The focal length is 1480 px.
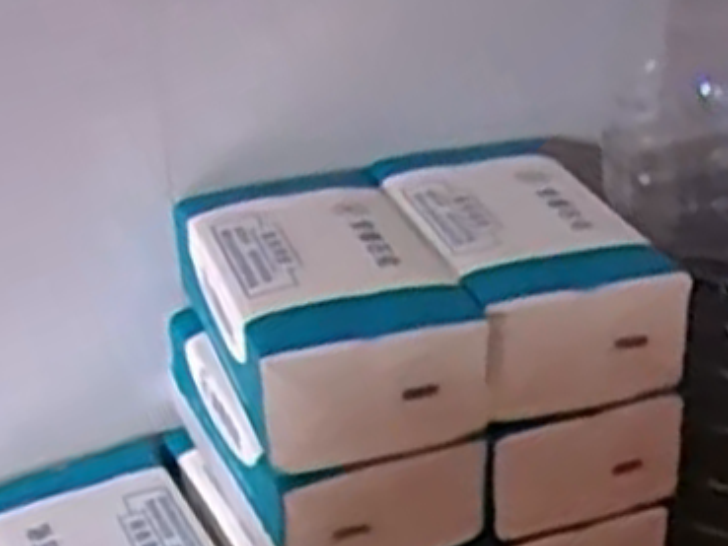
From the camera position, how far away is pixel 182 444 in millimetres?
704

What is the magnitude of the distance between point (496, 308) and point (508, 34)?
0.447 metres

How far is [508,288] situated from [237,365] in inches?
4.42

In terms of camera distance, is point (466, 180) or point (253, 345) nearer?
point (253, 345)

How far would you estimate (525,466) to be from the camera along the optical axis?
608 millimetres

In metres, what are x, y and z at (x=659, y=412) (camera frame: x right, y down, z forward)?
(0.125, 0.059, 0.622)

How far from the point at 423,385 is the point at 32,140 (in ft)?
1.190

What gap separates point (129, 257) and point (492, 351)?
247 mm

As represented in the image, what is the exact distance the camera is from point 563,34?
0.999 meters

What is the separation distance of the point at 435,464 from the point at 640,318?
0.334 feet

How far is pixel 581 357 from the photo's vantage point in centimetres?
59.3

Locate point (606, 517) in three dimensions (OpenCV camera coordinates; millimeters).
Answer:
(104, 105, 637)

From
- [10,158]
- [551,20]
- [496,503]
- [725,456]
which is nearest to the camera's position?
[496,503]

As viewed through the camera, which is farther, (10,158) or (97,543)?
(10,158)

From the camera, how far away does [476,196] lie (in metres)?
0.653

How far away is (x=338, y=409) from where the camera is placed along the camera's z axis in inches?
21.93

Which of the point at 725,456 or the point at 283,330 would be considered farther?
the point at 725,456

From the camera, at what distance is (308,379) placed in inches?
21.54

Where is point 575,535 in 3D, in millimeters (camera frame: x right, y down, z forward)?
(91, 113, 636)

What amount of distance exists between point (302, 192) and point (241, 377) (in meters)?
0.103

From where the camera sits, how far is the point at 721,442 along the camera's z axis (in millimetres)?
669

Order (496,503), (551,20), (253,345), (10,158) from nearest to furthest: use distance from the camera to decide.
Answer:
(253,345), (496,503), (10,158), (551,20)

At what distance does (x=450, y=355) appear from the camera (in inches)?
22.32
